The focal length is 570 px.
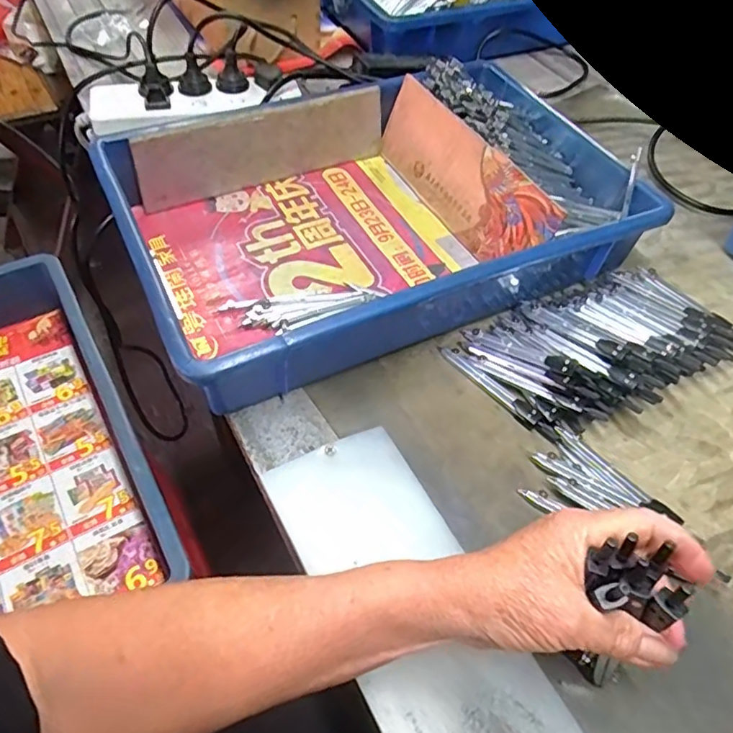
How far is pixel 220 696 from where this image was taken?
25.0cm

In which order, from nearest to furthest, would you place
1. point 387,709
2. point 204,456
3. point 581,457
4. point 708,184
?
point 387,709 → point 581,457 → point 708,184 → point 204,456

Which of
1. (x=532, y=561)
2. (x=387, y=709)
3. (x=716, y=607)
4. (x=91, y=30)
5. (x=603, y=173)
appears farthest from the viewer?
(x=91, y=30)

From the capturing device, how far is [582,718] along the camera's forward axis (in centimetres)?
31.5

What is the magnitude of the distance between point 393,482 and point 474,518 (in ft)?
0.195

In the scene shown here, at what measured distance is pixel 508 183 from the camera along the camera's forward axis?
1.584ft

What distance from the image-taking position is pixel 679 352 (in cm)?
42.8

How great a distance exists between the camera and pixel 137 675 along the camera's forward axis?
242mm

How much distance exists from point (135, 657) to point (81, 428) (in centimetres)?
39.4

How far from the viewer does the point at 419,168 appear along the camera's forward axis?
567 millimetres

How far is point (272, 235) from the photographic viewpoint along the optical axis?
0.525 metres

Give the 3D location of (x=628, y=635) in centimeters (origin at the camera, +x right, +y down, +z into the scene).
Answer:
(11.9, 12.3, 26.0)

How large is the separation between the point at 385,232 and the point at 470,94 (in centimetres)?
14.8

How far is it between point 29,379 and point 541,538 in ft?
1.854

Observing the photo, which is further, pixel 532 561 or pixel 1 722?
pixel 532 561

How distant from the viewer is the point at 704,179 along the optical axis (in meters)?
0.612

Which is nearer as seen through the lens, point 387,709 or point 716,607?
point 387,709

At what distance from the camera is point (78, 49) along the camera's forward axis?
69.1 centimetres

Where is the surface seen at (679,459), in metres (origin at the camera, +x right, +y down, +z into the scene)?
(0.229, 0.068, 0.419)

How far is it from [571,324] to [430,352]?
113 millimetres

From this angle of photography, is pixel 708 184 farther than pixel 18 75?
No

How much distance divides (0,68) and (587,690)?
103.8 centimetres

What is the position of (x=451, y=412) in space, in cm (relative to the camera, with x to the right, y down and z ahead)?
(6.4, 3.5, 43.2)
